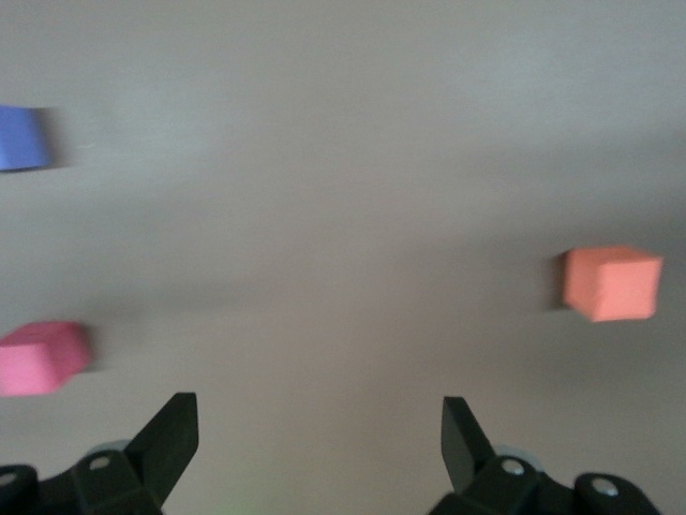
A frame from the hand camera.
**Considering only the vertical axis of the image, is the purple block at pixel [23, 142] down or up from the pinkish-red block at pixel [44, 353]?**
up

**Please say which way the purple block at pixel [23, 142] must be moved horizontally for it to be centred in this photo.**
right

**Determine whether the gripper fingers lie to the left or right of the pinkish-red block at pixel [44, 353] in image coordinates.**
right

